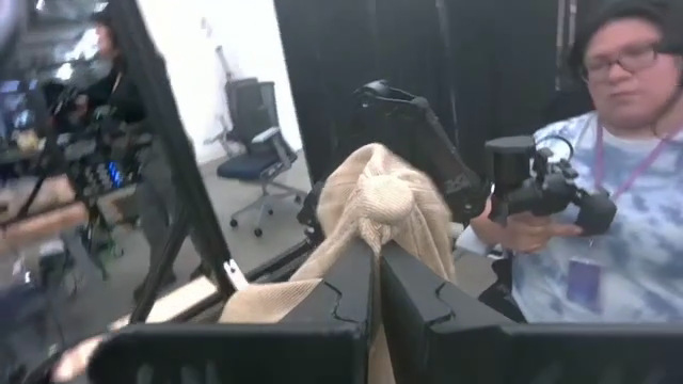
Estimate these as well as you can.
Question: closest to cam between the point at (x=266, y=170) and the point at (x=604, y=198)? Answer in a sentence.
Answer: Looking at the point at (x=266, y=170) and the point at (x=604, y=198), what sits nearer the lens is the point at (x=604, y=198).

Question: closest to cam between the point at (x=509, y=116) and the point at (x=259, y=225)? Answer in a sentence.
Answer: Looking at the point at (x=509, y=116) and the point at (x=259, y=225), what sits nearer the lens is the point at (x=509, y=116).

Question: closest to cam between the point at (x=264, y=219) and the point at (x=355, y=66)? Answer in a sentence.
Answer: Looking at the point at (x=264, y=219) and the point at (x=355, y=66), what sits nearer the lens is the point at (x=355, y=66).

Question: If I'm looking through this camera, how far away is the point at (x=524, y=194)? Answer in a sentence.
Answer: In this image, the depth of the point at (x=524, y=194) is roughly 0.59 meters.

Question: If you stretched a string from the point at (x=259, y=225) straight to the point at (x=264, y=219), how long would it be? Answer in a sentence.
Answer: The direct distance between the point at (x=259, y=225) and the point at (x=264, y=219) works out to 0.11 meters.

